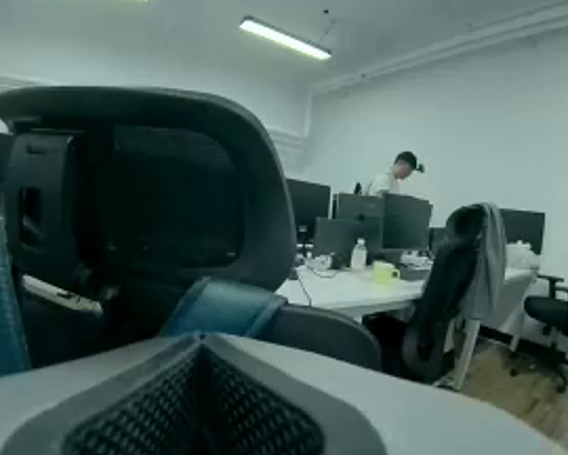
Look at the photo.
The surface at 303,47: more than 6.6 meters from the lens or not? (Y/N)
N
Let me know the depth of the surface at 331,249. I need it in meters. Reply in plain English.
The surface at 331,249 sits about 1.78 meters away.
The surface at 196,57 is less than 1 meter from camera, true? (Y/N)
N
